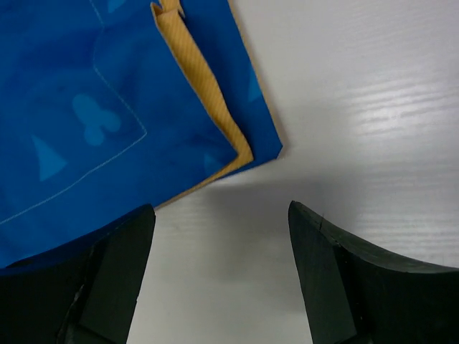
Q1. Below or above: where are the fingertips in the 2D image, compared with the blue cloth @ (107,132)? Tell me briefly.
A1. The fingertips appear below the blue cloth @ (107,132) in the 2D image.

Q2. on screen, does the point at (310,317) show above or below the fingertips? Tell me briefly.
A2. The point at (310,317) appears below the fingertips in the picture.

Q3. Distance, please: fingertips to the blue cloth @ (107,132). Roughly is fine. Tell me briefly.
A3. Around 101 millimeters to the blue cloth @ (107,132).

